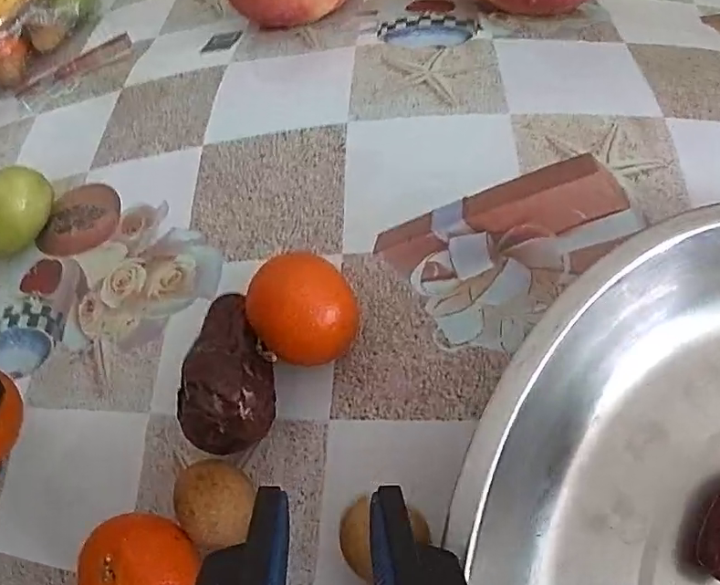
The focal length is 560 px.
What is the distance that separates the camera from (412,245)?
0.667ft

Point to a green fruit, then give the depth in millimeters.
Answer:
[7, 213], 222 millimeters

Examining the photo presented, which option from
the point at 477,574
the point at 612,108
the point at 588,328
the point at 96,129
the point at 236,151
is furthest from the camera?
the point at 96,129

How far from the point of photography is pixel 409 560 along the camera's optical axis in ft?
0.29

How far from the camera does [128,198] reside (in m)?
0.24

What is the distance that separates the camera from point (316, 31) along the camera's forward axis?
0.930 ft

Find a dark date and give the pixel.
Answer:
(226,386)

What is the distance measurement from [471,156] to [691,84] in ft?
0.39

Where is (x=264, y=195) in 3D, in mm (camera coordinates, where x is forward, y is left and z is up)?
(227, 39, 40)

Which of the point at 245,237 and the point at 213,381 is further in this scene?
the point at 245,237

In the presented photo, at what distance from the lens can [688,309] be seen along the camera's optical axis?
163 mm

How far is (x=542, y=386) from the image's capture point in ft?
0.47

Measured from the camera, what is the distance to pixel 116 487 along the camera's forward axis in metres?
0.18

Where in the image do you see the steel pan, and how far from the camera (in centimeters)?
(600,327), 15.1 centimeters

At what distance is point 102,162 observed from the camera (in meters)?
0.26

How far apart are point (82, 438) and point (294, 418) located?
0.282ft

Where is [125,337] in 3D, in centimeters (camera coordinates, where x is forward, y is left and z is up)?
(21.0, 9.3, -1.6)

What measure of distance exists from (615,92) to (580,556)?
18.8 centimetres

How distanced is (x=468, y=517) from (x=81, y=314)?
181 mm

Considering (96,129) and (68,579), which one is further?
(96,129)
